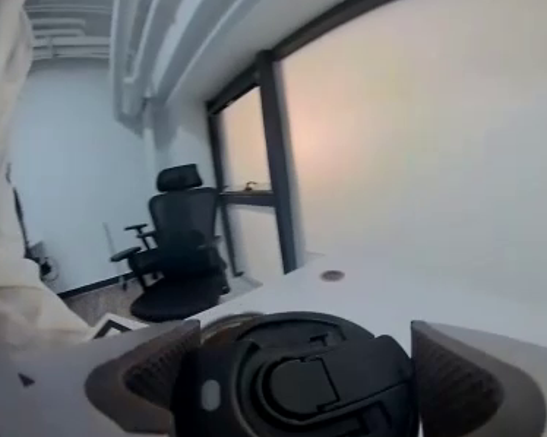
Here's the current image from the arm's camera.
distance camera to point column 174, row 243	158.5 cm
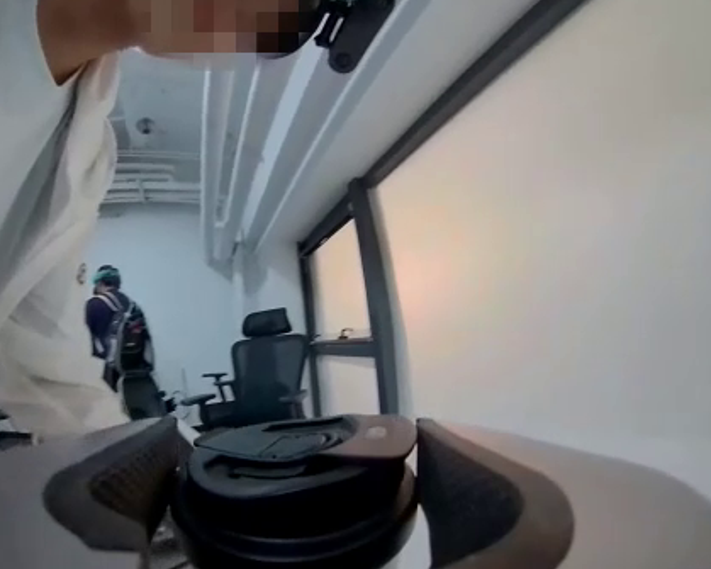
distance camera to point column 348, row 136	116.6 cm
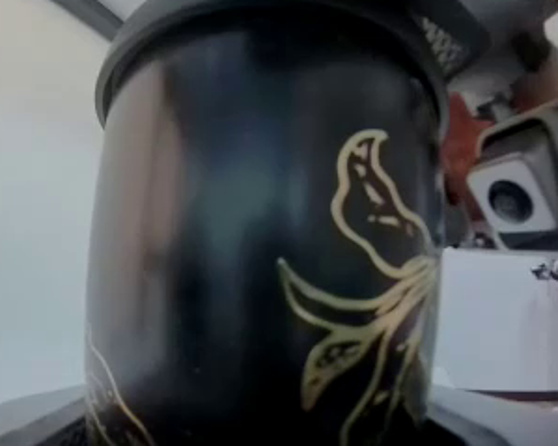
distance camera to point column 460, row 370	222.0 cm
